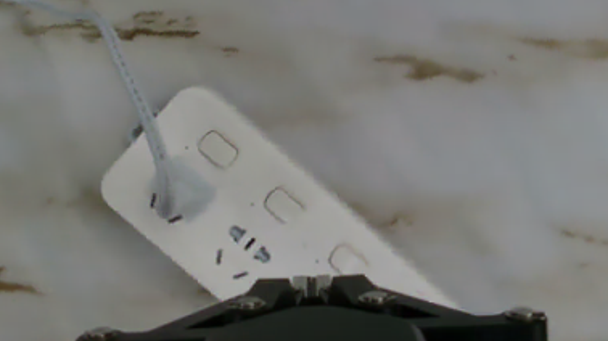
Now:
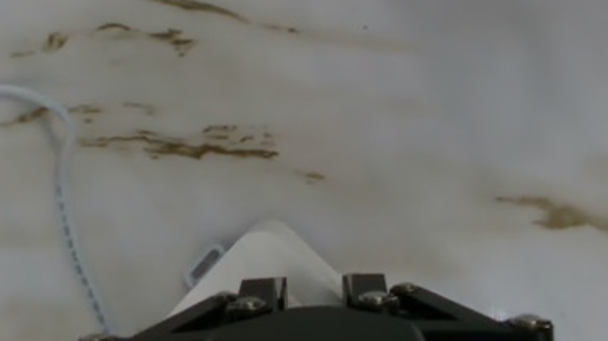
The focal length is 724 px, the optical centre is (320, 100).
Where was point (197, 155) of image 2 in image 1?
[129, 37]
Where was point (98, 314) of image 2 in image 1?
[47, 178]
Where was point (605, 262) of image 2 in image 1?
[456, 102]
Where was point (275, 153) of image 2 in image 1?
[197, 33]
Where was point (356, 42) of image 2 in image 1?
out of view
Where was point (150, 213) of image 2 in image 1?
[89, 89]
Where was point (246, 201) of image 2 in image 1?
[173, 74]
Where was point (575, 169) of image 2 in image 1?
[431, 32]
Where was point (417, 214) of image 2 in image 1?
[313, 75]
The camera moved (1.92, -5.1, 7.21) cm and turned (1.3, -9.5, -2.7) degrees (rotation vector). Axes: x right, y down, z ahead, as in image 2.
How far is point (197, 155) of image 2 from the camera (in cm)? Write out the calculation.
In image 1: (129, 37)
Lens distortion: small
Corrected for the turn = (129, 37) rotated by (-1.3, 9.5, 2.7) degrees = (256, 49)
Disparity in y = 49 − 155 = -106 px
Pixels from centre = 49 − 100 = -51 px
Depth = (focal length × move down − pixels from centre × move ahead) ÷ disparity = (724 × (-5.1) − (-51) × 7.21) ÷ (-106) = (-3692.4 − (-367.71)) ÷ (-106) = -3324.69 ÷ (-106) = 31.4 cm
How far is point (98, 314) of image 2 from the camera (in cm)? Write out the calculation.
In image 1: (47, 178)
Lens distortion: small
Corrected for the turn = (47, 178) rotated by (-1.3, 9.5, 2.7) degrees = (173, 181)
Disparity in y = 181 − 314 = -133 px
Pixels from centre = 181 − 100 = 81 px
Depth = (focal length × move down − pixels from centre × move ahead) ÷ disparity = (724 × (-5.1) − 81 × 7.21) ÷ (-133) = (-3692.4 − 584.01) ÷ (-133) = -4276.41 ÷ (-133) = 32.2 cm
